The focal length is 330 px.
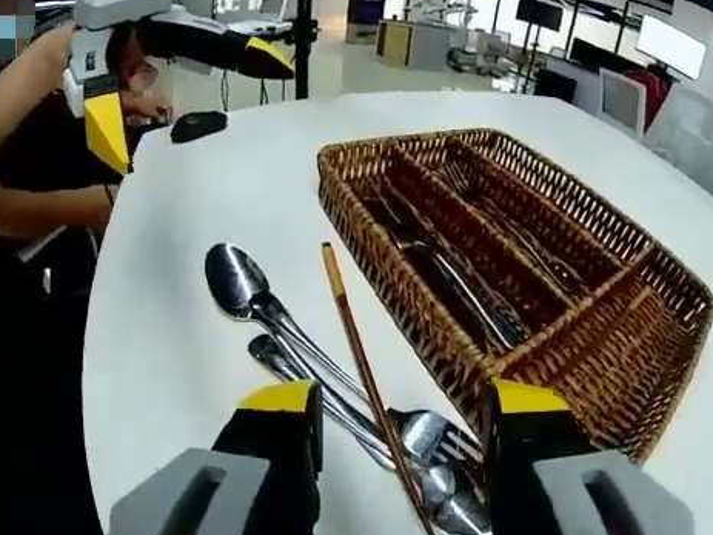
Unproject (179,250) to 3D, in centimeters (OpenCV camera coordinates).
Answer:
(-16.6, -1.2, 27.1)

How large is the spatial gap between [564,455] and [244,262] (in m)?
0.228

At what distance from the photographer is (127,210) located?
0.313 meters

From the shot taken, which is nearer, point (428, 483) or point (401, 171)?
point (428, 483)

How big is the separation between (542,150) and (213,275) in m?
0.523

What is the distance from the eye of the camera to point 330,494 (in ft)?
0.469

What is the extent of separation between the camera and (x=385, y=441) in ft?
0.536

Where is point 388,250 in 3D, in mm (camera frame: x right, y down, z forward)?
(21, -11, 207)

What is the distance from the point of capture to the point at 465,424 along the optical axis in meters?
0.173

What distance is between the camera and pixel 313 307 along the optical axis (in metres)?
0.236

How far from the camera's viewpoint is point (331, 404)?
18.2 centimetres

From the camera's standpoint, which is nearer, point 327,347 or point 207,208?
point 327,347

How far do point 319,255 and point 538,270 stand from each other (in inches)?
6.85

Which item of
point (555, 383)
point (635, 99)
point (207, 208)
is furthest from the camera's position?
point (635, 99)

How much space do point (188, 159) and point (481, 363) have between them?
0.439 m

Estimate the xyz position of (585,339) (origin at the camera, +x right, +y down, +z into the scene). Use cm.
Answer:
(17.3, 6.1, 20.1)

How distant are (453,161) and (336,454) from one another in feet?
1.100

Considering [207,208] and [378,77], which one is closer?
[207,208]

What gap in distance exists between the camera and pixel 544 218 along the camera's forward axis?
267mm

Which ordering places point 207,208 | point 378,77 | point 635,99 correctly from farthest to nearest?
point 378,77 > point 635,99 > point 207,208

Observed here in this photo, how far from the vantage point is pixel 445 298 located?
236 mm

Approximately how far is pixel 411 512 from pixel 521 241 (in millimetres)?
249

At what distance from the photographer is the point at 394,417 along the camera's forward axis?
0.170 metres
